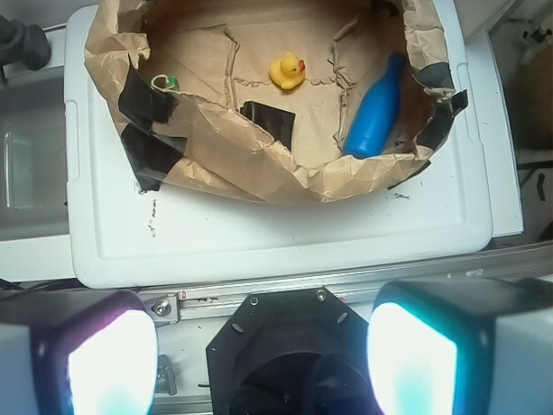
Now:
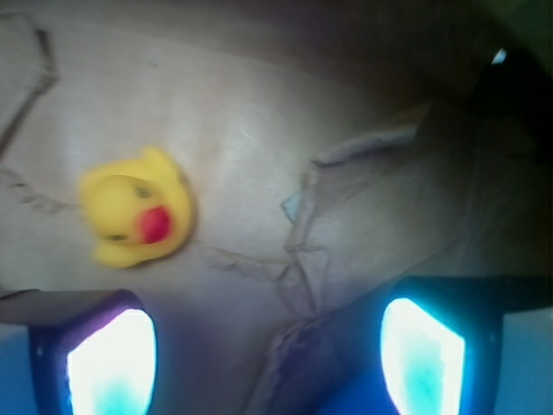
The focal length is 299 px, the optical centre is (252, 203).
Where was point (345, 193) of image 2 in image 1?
[345, 49]
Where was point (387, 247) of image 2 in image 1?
[364, 61]
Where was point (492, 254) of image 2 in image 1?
[395, 50]
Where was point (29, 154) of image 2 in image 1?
[241, 71]
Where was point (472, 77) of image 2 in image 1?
[371, 2]
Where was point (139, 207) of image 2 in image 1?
[296, 60]
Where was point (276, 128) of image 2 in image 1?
[317, 38]
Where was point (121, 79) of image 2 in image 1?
[262, 39]
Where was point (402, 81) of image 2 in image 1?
[350, 11]
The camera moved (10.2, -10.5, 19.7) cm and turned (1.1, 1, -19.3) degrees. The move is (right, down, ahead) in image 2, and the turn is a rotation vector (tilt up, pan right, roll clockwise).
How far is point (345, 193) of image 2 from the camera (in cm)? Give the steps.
In image 1: (345, 49)
Lens distortion: small
With the camera's turn undone = (345, 49) rotated by (-1.1, -1, 19.3) degrees = (383, 95)
Parallax in y = 95 − 193 = -98 px
Pixels from centre = 95 − 203 = -108 px
Depth = (focal length × move down − pixels from centre × move ahead) ÷ parallax = (299 × (-10.5) − (-108) × 19.7) ÷ (-98) = (-3139.5 − (-2127.6)) ÷ (-98) = -1011.9 ÷ (-98) = 10.3 cm
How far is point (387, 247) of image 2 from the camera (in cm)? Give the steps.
In image 1: (364, 61)
Lens distortion: small
With the camera's turn undone = (364, 61) rotated by (-1.1, -1, 19.3) degrees = (396, 112)
Parallax in y = 112 − 247 = -135 px
Pixels from centre = 112 − 203 = -91 px
Depth = (focal length × move down − pixels from centre × move ahead) ÷ parallax = (299 × (-10.5) − (-91) × 19.7) ÷ (-135) = (-3139.5 − (-1792.7)) ÷ (-135) = -1346.8 ÷ (-135) = 10.0 cm
